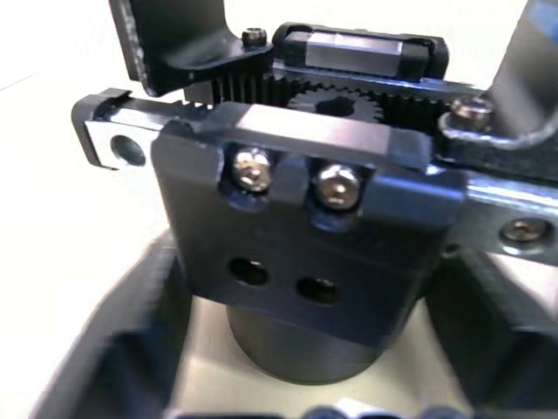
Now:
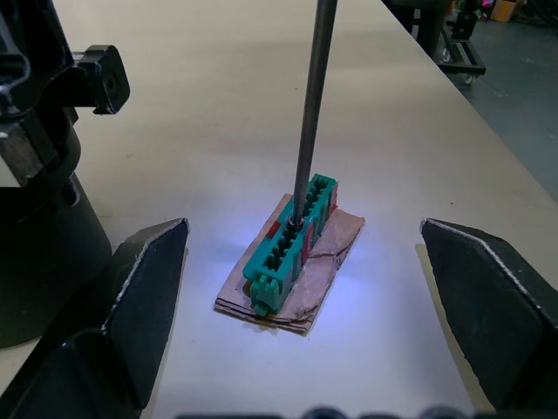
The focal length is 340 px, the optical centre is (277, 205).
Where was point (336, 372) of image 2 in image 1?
out of view
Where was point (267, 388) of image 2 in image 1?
out of view
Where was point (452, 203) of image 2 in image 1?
out of view
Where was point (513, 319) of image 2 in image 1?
on the gripper
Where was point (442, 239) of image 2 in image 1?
on the gripper
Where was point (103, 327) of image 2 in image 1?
on the gripper
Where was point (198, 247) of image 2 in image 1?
hidden
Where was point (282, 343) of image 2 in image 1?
out of view
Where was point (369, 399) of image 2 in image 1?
out of view
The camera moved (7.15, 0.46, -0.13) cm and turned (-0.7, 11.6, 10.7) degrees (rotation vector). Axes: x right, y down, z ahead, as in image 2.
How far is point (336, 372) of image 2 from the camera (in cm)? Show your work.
Match in image 1: out of view, so can't triangulate
Estimated depth ≈ 8.3 cm
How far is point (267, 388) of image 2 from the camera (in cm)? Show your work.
Match in image 1: out of view, so can't triangulate
Estimated depth ≈ 8.0 cm
